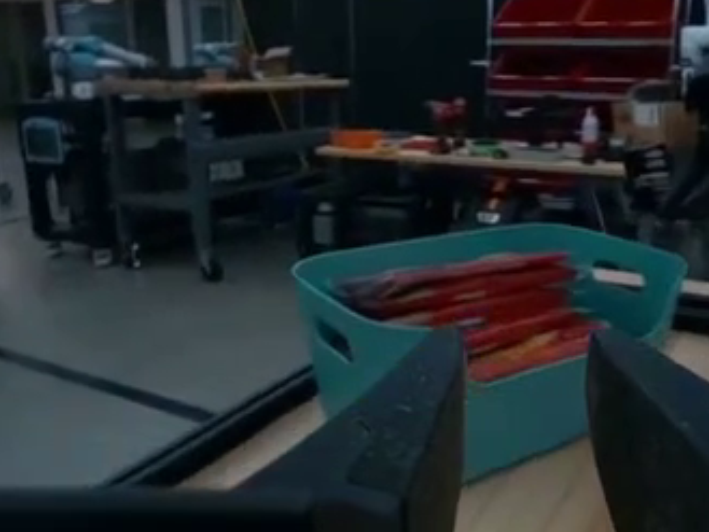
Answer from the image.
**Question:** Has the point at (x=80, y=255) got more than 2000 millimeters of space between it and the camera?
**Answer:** yes

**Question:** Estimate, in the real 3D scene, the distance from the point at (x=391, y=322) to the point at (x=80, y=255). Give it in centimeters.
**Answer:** approx 396.3 centimeters

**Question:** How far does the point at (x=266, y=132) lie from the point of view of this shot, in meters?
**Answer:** I'd say 4.083 meters.

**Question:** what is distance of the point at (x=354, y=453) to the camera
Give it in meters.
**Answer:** 0.067 meters from the camera.

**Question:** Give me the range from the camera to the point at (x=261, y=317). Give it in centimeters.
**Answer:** Approximately 307.7 centimeters.

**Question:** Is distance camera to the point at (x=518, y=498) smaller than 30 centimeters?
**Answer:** no

